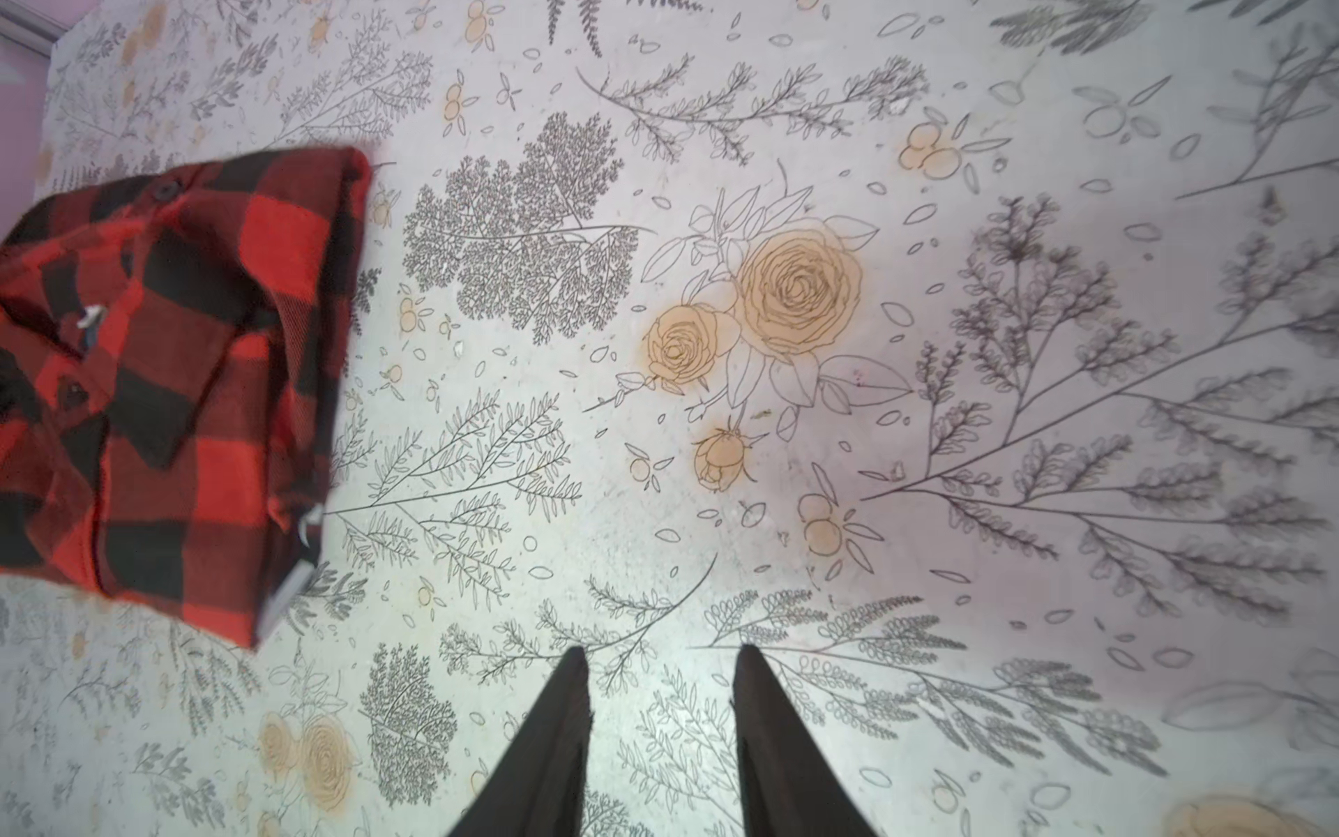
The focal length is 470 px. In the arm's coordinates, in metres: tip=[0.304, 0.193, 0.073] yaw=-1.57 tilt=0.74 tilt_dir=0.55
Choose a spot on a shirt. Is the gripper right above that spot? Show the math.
Shirt: at (178, 280)
Where the gripper would land: (741, 604)
Gap right in the image ≈ -0.266 m
Gap up in the image ≈ 0.129 m
Image right, in the arm's axes = (cos(yaw), sin(yaw)) = (cos(-1.57), sin(-1.57)) = (0.001, -1.000)
Image up, in the arm's axes = (-sin(yaw), cos(yaw)) = (1.000, 0.001)
Move = gap right * image right + gap up * image up = -0.266 * (0.001, -1.000) + 0.129 * (1.000, 0.001) = (0.129, 0.266) m
Target = tip + move = (0.304, 0.193) + (0.129, 0.266) = (0.433, 0.459) m
Distance to move = sqrt(0.129^2 + 0.266^2) = 0.296 m
Lined up (within 0.02 m)? 0.296 >= 0.02, so no
